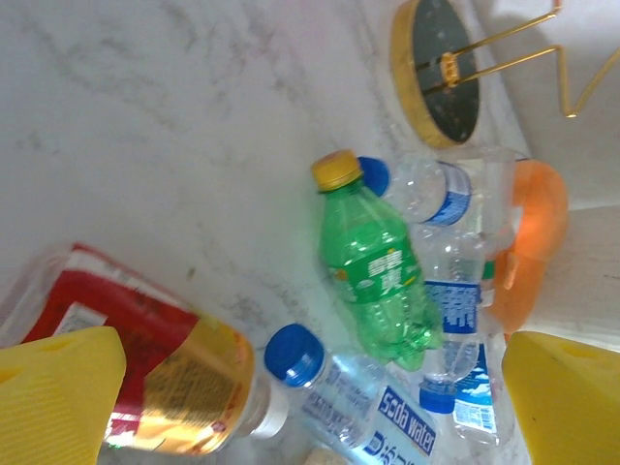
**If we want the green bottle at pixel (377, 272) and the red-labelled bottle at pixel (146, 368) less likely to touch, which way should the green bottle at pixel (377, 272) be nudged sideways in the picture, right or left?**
Right

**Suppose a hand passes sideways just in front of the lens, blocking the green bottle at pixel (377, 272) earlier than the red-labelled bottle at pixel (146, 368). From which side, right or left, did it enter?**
Right

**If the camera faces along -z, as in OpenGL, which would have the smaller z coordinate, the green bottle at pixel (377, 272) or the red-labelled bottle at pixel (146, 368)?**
The green bottle

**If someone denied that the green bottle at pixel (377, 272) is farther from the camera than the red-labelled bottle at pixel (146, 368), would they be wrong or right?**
Wrong

